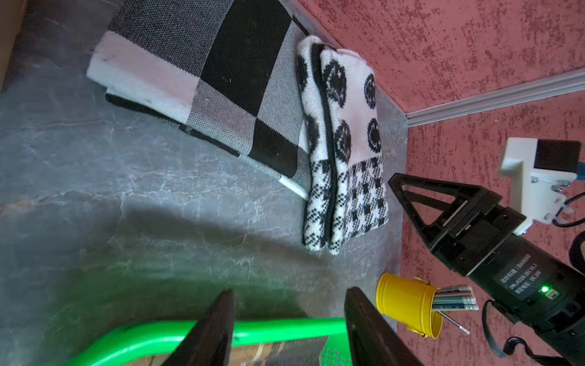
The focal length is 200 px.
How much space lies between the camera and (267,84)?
0.934 feet

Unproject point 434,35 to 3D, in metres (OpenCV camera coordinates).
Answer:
(0.292, -0.277, 0.414)

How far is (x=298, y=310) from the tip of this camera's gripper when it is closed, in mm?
285

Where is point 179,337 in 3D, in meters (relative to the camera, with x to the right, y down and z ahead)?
(-0.075, 0.098, 0.137)

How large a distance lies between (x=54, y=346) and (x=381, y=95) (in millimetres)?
668

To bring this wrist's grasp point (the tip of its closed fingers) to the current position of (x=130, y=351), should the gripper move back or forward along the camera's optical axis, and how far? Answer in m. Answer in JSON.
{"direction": "forward", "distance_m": 0.026}

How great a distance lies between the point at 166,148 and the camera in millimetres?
222

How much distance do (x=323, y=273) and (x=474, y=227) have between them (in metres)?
0.255

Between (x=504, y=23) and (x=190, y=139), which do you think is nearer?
(x=190, y=139)

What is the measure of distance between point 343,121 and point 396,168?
0.364 meters

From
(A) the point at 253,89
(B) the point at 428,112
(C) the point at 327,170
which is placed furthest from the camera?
(B) the point at 428,112

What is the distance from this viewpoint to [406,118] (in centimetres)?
64.7

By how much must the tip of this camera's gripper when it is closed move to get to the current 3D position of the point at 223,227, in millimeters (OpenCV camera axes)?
(-86, 4, 164)

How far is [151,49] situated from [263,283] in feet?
0.957

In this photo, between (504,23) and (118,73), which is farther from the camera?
(504,23)

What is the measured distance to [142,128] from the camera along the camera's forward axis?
208 mm

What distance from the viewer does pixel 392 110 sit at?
0.589 metres

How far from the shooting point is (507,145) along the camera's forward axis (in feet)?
0.697

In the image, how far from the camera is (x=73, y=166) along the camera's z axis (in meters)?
0.176

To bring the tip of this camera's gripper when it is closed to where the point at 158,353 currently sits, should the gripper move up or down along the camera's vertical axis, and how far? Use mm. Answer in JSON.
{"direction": "down", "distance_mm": 54}

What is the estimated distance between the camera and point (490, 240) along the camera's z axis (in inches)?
6.87

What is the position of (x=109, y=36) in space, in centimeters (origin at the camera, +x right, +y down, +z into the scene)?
(-15.6, -11.7, 17.6)

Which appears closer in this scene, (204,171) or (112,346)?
(112,346)

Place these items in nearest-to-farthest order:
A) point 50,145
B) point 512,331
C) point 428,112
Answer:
1. point 50,145
2. point 512,331
3. point 428,112

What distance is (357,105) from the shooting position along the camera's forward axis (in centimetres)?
36.9

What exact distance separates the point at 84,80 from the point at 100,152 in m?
0.060
